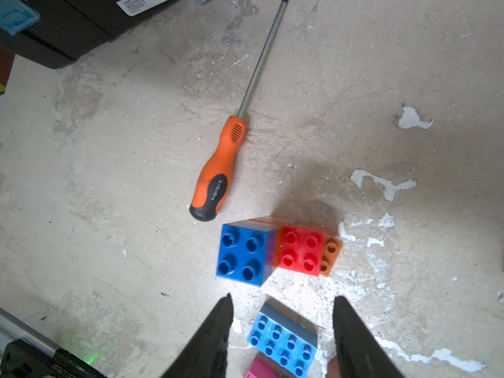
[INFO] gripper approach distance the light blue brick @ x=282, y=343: 5.8 cm
